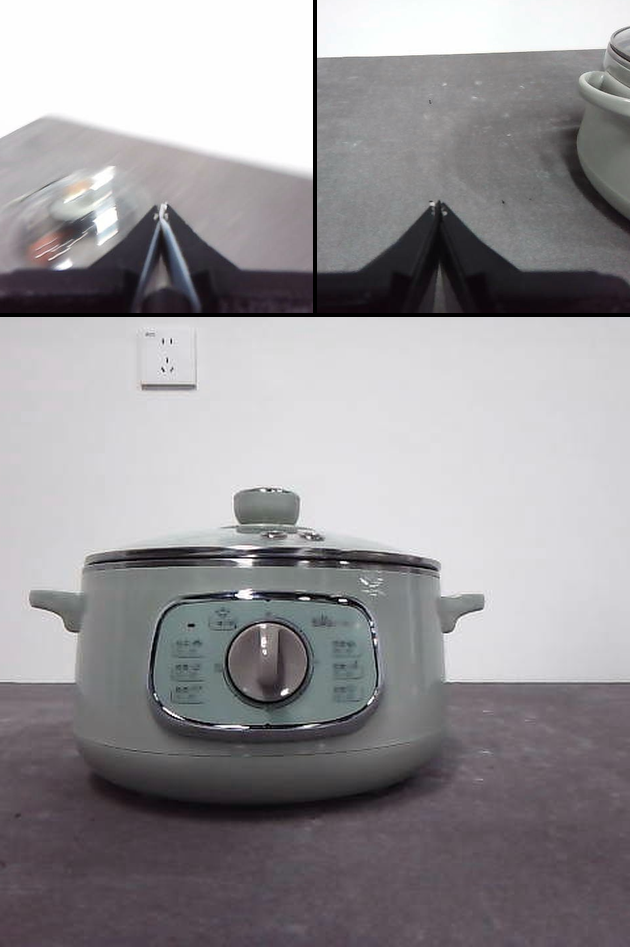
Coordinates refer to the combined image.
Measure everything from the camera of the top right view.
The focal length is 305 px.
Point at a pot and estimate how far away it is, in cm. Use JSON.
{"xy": [615, 157], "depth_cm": 25.9}
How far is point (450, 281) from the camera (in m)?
0.095
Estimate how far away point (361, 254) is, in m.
0.262
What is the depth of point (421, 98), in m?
0.536
